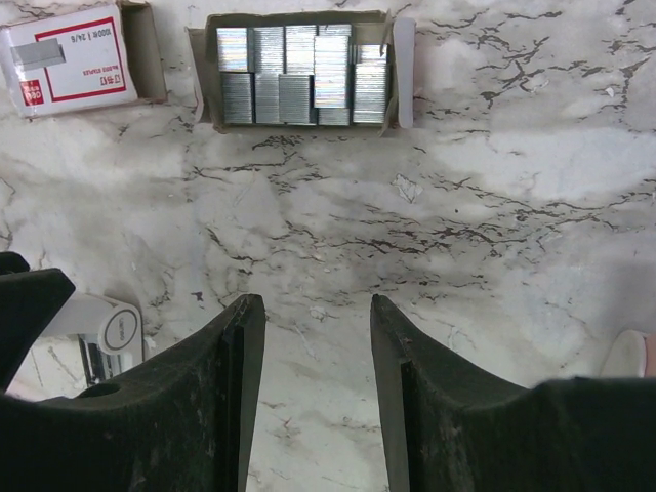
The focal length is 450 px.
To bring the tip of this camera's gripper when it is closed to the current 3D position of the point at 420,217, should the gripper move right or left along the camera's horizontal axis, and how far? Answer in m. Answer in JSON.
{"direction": "right", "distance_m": 0.040}

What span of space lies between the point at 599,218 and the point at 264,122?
12.6 cm

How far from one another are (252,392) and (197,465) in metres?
0.049

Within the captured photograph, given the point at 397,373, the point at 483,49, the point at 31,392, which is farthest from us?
the point at 31,392

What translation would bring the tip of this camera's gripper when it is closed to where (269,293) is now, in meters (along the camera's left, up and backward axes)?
(0.023, -0.002, -0.056)

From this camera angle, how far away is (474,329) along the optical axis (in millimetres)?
179

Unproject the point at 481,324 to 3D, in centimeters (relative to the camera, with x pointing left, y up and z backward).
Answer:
(-6.2, -3.2, -17.8)

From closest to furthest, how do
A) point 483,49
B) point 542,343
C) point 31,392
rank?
point 483,49 → point 542,343 → point 31,392

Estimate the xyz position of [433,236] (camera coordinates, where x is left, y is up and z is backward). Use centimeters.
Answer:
(-4.1, 0.4, -17.3)

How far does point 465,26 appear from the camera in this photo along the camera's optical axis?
0.485 feet

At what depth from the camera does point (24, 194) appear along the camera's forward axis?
23.4 cm

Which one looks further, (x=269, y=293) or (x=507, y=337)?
(x=269, y=293)

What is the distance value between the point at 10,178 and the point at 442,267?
0.225 metres

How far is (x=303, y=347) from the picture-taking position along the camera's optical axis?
0.208 metres

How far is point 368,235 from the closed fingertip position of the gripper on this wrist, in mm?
45

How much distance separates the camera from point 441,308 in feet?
0.593

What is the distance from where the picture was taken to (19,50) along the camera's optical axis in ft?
0.616

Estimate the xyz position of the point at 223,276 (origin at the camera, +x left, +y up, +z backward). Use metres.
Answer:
(0.049, -0.014, -0.210)

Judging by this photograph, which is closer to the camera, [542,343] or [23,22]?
[542,343]

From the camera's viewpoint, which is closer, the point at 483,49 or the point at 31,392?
the point at 483,49

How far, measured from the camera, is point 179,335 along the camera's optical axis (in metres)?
0.230

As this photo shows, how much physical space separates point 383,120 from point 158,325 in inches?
6.17

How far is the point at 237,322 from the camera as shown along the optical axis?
115 millimetres

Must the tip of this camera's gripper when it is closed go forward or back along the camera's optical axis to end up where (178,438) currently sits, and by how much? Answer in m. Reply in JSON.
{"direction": "back", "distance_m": 0.081}

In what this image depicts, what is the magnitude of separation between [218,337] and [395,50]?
110 millimetres

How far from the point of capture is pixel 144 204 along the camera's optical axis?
212 mm

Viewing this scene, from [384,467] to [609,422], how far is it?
0.207 m
